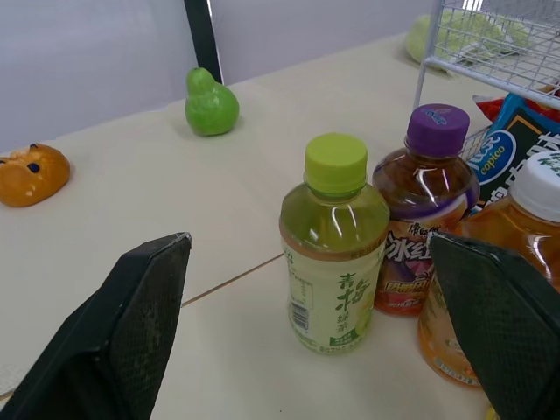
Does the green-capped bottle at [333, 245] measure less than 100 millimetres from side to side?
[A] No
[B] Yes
B
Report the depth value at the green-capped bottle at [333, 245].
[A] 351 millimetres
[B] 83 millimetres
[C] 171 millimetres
C
